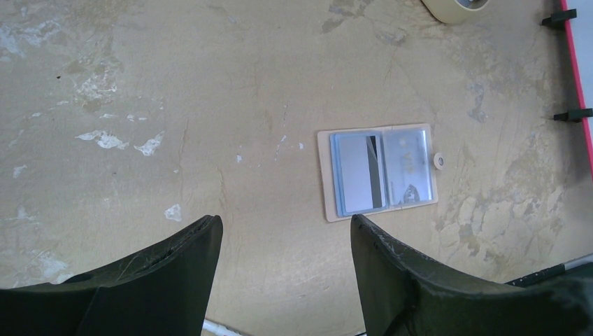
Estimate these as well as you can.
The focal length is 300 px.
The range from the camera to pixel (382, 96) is 0.38 metres.
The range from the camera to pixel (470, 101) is 0.42 metres.
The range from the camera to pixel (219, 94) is 0.32 metres.
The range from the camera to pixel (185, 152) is 0.30 metres.
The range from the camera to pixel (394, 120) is 0.38 metres.
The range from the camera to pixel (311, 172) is 0.34 metres.
